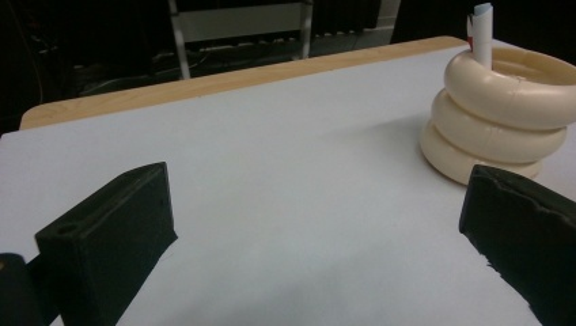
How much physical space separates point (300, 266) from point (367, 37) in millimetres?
2673

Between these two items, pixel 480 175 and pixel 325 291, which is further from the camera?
pixel 325 291

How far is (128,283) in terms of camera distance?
0.068 metres

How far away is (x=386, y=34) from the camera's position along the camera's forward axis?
258.9cm

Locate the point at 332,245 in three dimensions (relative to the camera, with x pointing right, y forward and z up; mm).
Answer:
(33, 211, -59)

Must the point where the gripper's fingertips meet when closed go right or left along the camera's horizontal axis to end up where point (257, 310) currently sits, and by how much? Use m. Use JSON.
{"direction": "left", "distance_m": 0.028}

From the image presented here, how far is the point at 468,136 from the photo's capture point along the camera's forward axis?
23.6 centimetres

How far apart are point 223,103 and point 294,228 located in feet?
0.652

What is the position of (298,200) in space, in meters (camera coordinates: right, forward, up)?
(0.009, 0.242, -0.031)

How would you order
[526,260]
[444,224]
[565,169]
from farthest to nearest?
[565,169] > [444,224] > [526,260]

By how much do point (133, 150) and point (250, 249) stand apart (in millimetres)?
163

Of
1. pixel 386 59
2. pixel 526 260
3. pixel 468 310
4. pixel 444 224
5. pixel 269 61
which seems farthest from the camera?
pixel 269 61

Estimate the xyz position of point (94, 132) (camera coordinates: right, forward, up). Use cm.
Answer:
(-19.9, 30.2, 3.1)

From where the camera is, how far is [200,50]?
2.016m

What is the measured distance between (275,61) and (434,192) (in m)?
1.888

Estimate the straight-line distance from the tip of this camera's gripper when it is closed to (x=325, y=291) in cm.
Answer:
10.5

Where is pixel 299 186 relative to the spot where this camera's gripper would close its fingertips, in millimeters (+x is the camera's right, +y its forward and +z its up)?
(0, 143, -14)

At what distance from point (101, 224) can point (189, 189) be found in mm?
192

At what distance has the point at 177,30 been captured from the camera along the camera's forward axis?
1473mm

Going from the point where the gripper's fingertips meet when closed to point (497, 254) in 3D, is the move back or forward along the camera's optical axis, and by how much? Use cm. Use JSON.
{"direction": "back", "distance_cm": 3.7}

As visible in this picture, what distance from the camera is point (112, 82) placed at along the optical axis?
1.708 metres

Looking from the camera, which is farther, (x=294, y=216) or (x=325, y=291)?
(x=294, y=216)

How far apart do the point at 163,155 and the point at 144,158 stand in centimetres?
1.7

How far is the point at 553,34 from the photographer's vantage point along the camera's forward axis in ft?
2.544

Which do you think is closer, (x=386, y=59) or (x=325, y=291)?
(x=325, y=291)

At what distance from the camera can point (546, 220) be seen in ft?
0.204

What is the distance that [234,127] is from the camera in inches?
12.59
